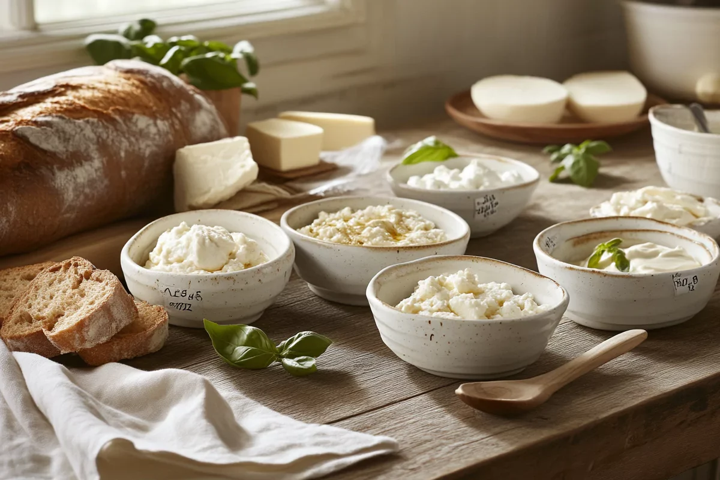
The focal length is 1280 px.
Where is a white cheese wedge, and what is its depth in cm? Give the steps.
Position in the image: (336, 127)
Endpoints: (278, 115), (374, 134)
Size in pixels = √((374 − 278)² + (134 − 115)²) = 98 px
Actual size ≈ 10.2 cm
Depth = focal length × actual size / size in pixels = 1280 × 10.2 / 98 = 133.2 cm
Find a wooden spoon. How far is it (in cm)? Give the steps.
Position in the image: (544, 383)
Endpoints: (471, 406), (647, 336)
Size in pixels = √((647 − 471)² + (406 − 336)²) = 189 px
Actual size ≈ 12.2 cm
Depth = focal length × actual size / size in pixels = 1280 × 12.2 / 189 = 82.6 cm
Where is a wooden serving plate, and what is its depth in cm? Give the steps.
Position in the image: (542, 131)
Endpoints: (445, 109), (645, 125)
Size in pixels = √((645 − 445)² + (125 − 109)²) = 201 px
Actual size ≈ 21.3 cm
Depth = focal length × actual size / size in pixels = 1280 × 21.3 / 201 = 135.6 cm
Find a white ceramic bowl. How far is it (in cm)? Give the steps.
Position in the image: (464, 335)
Endpoints: (372, 313), (557, 326)
Size in pixels = √((557 − 372)² + (326 − 313)²) = 185 px
Actual size ≈ 12.2 cm
Depth = focal length × actual size / size in pixels = 1280 × 12.2 / 185 = 84.4 cm
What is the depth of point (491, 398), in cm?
81.0
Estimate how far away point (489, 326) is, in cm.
82.3
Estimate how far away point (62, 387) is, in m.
0.80
